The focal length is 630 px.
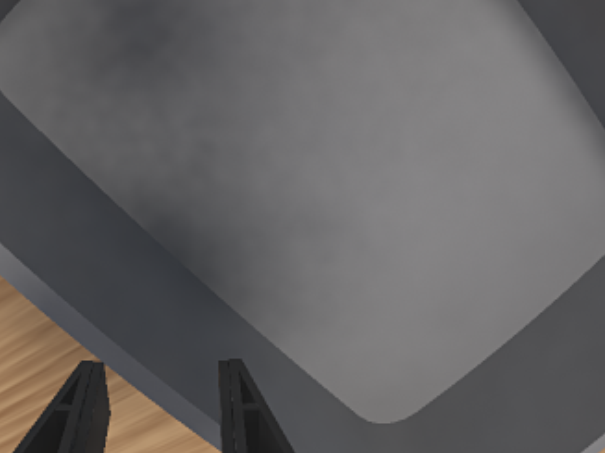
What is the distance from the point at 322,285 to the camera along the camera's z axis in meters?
0.257

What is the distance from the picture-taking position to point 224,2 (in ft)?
0.681

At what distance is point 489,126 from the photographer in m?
0.238

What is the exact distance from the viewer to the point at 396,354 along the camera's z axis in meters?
0.276

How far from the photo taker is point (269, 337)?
0.868 ft

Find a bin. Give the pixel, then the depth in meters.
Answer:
(328, 115), 0.229 meters

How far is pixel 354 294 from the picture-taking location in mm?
261
